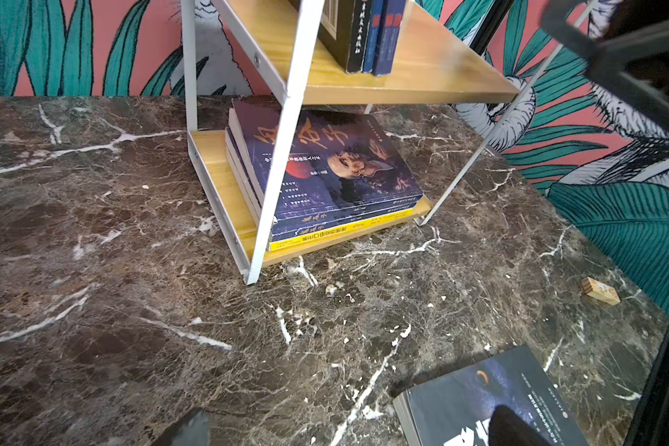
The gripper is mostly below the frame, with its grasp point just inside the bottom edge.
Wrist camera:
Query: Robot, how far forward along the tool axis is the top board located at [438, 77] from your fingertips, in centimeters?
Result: The along-axis distance from the fingertips to the top board located at [438, 77] works out to 23.8 cm.
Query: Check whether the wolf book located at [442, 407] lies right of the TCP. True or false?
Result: True.
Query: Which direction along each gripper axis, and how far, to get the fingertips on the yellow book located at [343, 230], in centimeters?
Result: In the end effector's frame, the offset from the fingertips to the yellow book located at [343, 230] is 0.1 cm to the right, 4.7 cm down and 26.5 cm forward.
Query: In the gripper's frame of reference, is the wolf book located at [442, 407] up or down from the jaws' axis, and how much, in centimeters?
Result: In the tool frame, the vertical correction needed to align with the wolf book located at [442, 407] is 17.3 cm down.
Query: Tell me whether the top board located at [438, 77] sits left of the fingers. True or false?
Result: False.
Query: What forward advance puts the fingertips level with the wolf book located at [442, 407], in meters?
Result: The along-axis distance from the fingertips to the wolf book located at [442, 407] works out to 0.136 m.
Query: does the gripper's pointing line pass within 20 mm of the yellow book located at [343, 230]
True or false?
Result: False.
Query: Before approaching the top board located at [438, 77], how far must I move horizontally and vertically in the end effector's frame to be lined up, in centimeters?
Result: To center the top board located at [438, 77] on the tool axis, the gripper moves 8.6 cm to the right and 10.1 cm up.
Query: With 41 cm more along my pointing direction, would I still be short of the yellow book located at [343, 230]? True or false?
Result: False.
